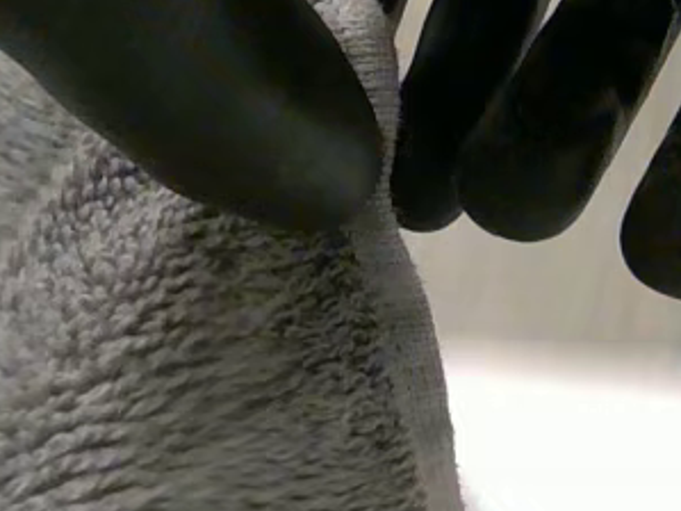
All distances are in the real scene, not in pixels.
est. distance point [408, 37] to point [543, 302]:
23.4 centimetres
which nearer point [543, 372] or point [670, 87]:
point [670, 87]
point [543, 302] vs point [632, 471] nearer:
point [632, 471]
point [670, 87] / point [543, 372] distance:
23.9 centimetres
point [618, 213] vs point [431, 284] closest:
point [618, 213]
